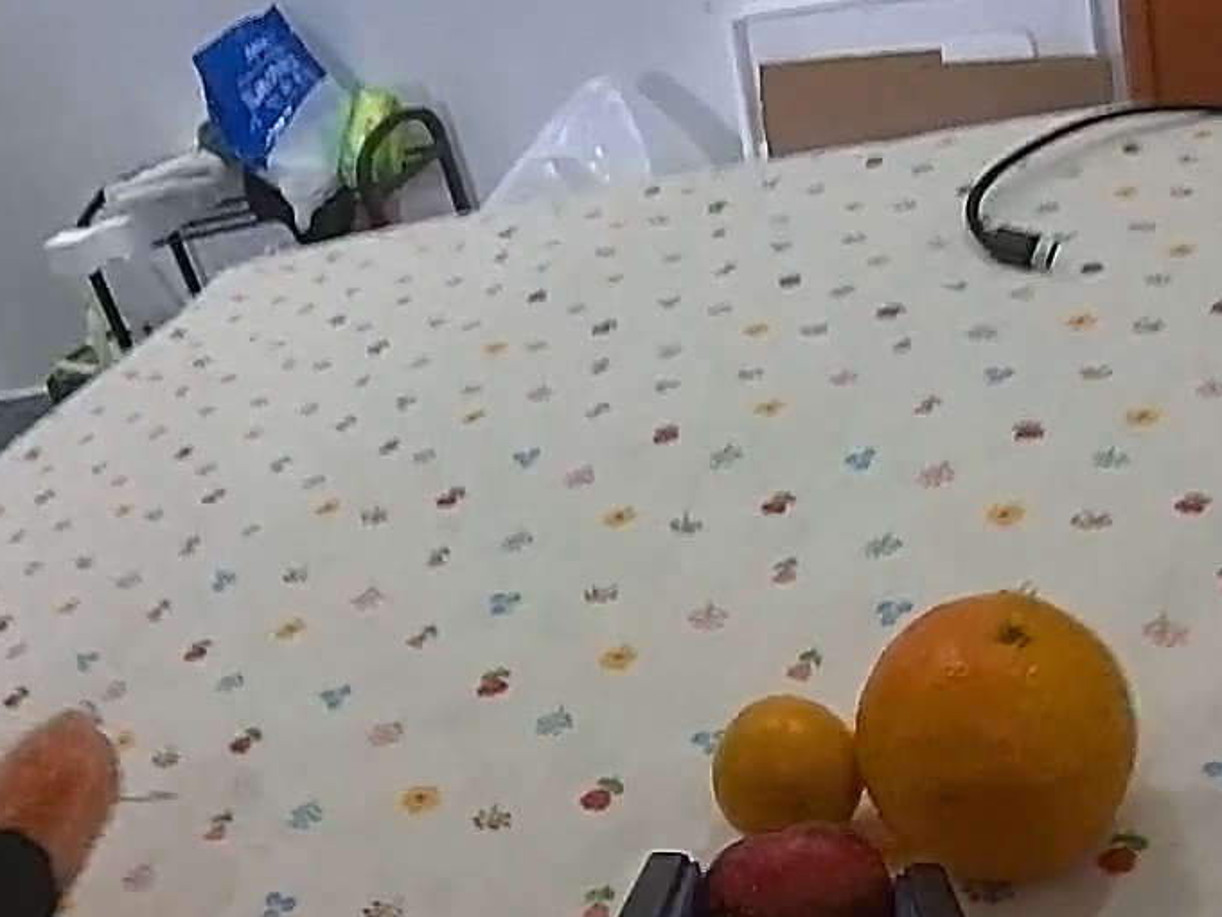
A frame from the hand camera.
* **the orange at pixel (992, 716) measured width:** 3.9 cm
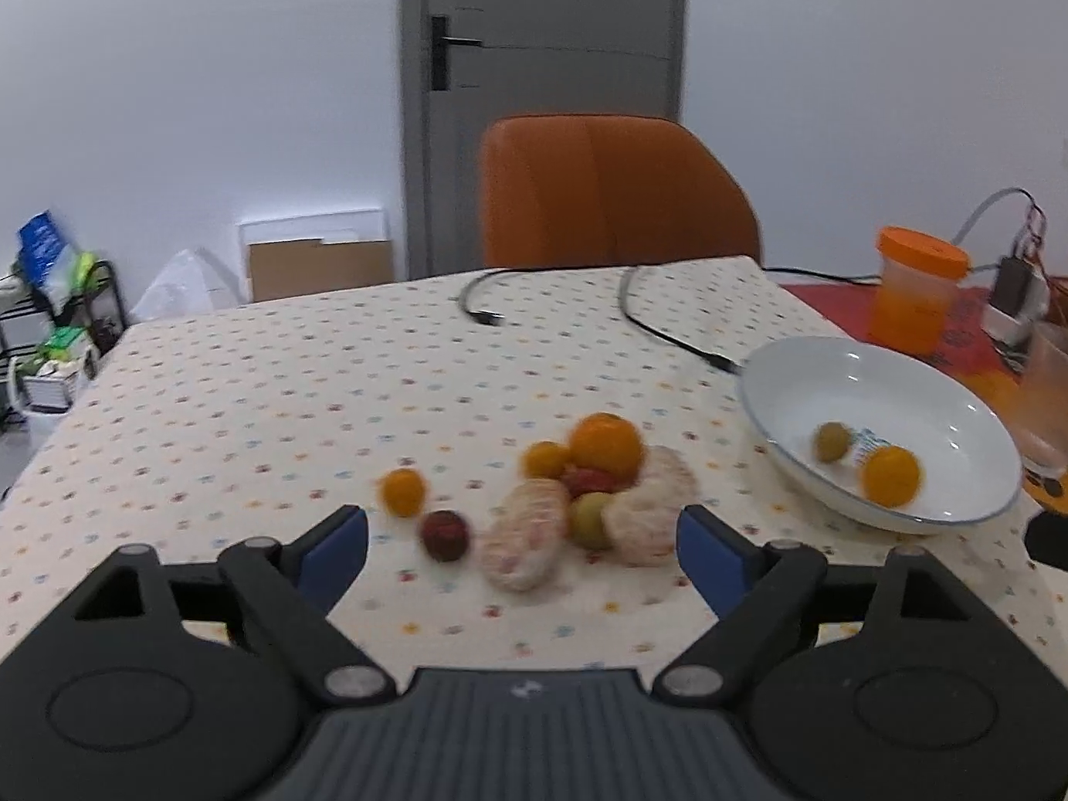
* **the dark red fruit at pixel (443, 532) measured width:** 2.4 cm
